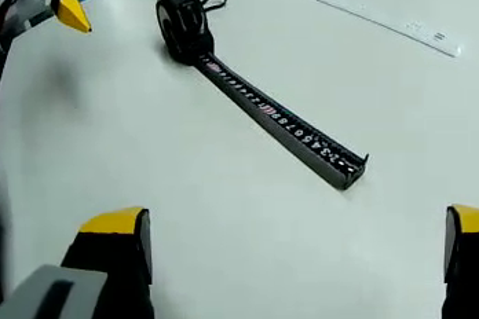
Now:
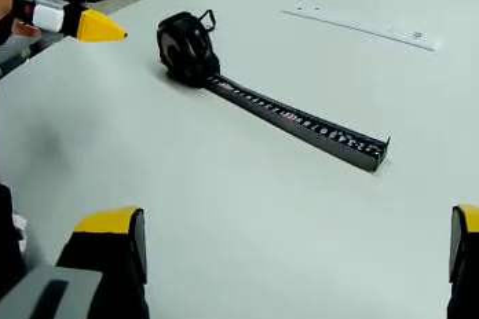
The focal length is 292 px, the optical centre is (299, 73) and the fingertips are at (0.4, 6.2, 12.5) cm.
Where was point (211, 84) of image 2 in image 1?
[201, 63]
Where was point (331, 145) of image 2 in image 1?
[302, 150]
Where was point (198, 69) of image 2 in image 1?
[191, 46]
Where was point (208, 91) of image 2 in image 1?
[197, 70]
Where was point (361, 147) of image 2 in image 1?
[334, 160]
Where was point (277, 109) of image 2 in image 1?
[257, 99]
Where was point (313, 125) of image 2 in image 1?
[289, 124]
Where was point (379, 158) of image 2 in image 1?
[352, 175]
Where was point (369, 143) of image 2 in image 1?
[344, 156]
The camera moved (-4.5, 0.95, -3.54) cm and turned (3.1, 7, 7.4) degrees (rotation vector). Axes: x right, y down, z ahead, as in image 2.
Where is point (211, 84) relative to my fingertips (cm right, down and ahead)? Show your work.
In image 1: (201, 63)
Lens distortion: small
Corrected for the turn = (201, 63) rotated by (-3.1, -7, -7.4) degrees = (160, 94)
Disparity in x = 160 - 211 = -51 px
Pixels from centre = 160 - 299 = -139 px
Depth = (focal length * move right - pixels from centre * move ahead) / disparity = (292 * (-4.5) - (-139) * (-3.54)) / (-51) = (-1314 - 492.06) / (-51) = -1806.06 / (-51) = 35.4 cm
Right of the camera ~ -11.0 cm
Down from the camera ~ 1.4 cm
From the fingertips = (right, down, depth) - fingertips = (-11.0, 1.4, 35.4) - (0.4, 6.2, 12.5) = (-11.4, -4.8, 22.9) cm
Between the fingers? no
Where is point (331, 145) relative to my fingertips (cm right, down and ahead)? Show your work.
In image 1: (302, 150)
Lens distortion: small
Corrected for the turn = (302, 150) rotated by (-3.1, -7, -7.4) degrees = (277, 169)
Disparity in x = 277 - 331 = -54 px
Pixels from centre = 277 - 299 = -22 px
Depth = (focal length * move right - pixels from centre * move ahead) / disparity = (292 * (-4.5) - (-22) * (-3.54)) / (-54) = (-1314 - 77.88) / (-54) = -1391.88 / (-54) = 25.8 cm
Right of the camera ~ 2.9 cm
Down from the camera ~ 6.5 cm
From the fingertips = (right, down, depth) - fingertips = (2.9, 6.5, 25.8) - (0.4, 6.2, 12.5) = (2.5, 0.3, 13.3) cm
Between the fingers? no
